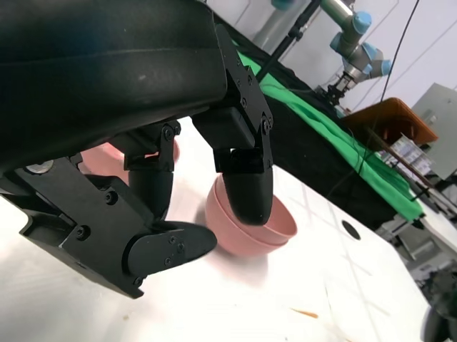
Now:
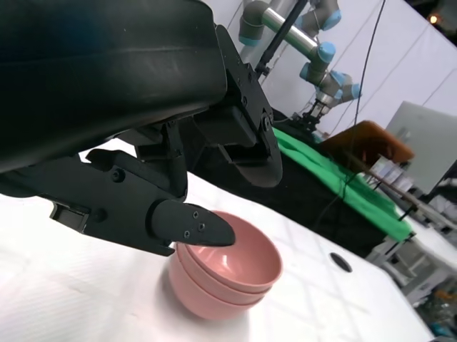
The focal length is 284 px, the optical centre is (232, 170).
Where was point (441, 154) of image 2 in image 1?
out of view
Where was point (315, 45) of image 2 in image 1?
[351, 14]
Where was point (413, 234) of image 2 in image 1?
[423, 215]
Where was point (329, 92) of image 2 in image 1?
[358, 66]
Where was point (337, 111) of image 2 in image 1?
[363, 87]
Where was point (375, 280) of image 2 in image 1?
[382, 250]
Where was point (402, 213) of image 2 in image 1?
[415, 195]
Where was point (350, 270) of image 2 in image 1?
[359, 238]
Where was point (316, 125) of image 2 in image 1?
[340, 100]
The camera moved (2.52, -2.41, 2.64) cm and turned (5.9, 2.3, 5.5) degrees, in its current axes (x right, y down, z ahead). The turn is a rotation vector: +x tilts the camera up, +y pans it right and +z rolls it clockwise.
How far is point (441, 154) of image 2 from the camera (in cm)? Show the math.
In image 1: out of view, so can't triangulate
Depth ≈ 127.2 cm
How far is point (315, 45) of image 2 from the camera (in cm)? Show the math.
In image 1: (351, 14)
Lens distortion: small
With the camera's turn undone = (351, 14) rotated by (-5.9, -2.3, -5.5) degrees = (319, 43)
Shift in x = 319 - 315 = 4 px, too small to triangulate
Depth ≈ 116.2 cm
